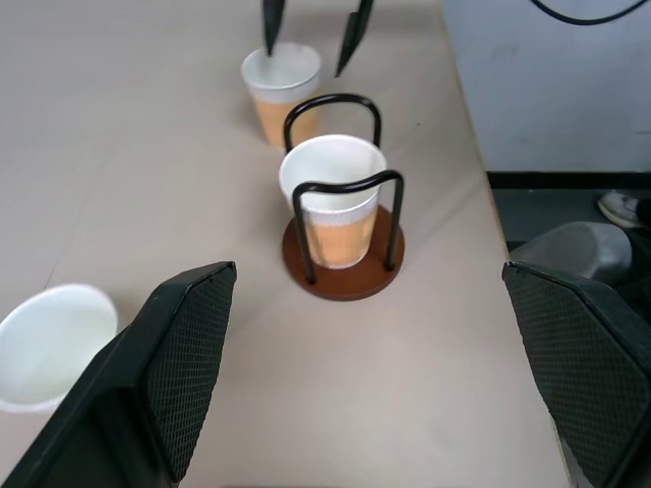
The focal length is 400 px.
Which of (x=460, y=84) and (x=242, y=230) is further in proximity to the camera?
(x=460, y=84)

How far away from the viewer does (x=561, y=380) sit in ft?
0.260

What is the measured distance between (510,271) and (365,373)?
204 millimetres

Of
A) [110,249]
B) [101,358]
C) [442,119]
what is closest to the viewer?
[101,358]

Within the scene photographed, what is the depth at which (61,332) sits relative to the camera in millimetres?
253

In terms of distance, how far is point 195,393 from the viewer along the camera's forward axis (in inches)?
3.00

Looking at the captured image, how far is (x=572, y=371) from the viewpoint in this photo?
75 millimetres

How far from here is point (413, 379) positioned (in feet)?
0.928

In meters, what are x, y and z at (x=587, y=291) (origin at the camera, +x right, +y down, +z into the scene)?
(0.049, 0.008, 0.075)

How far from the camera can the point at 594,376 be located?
0.069 meters

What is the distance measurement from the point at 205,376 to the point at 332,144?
0.229 metres

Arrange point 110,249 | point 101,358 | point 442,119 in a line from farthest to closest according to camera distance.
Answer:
point 442,119, point 110,249, point 101,358

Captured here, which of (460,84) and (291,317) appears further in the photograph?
(460,84)

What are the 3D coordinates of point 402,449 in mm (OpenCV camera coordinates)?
(49, 133, 260)

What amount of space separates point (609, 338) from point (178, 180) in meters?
0.398

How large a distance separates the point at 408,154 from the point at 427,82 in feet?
0.386

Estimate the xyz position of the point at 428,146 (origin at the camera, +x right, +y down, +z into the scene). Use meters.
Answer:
(0.103, -0.101, 0.404)

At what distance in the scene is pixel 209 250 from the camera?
354 mm

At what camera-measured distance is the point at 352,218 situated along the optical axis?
26.1 centimetres

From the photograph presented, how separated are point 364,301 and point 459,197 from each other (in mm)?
135

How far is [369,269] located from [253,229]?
0.112 meters

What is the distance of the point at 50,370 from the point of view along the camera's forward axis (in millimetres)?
245

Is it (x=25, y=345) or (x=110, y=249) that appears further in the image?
(x=110, y=249)
